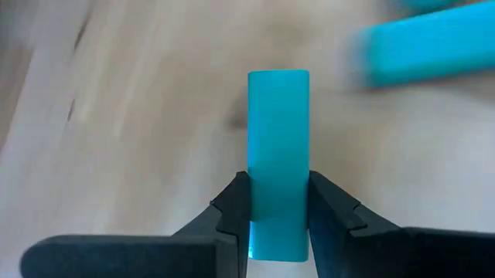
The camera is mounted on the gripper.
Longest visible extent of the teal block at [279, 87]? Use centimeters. roughly 7.4 centimeters
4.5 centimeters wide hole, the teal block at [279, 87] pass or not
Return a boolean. true
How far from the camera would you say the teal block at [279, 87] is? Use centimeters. roughly 9.8 centimeters
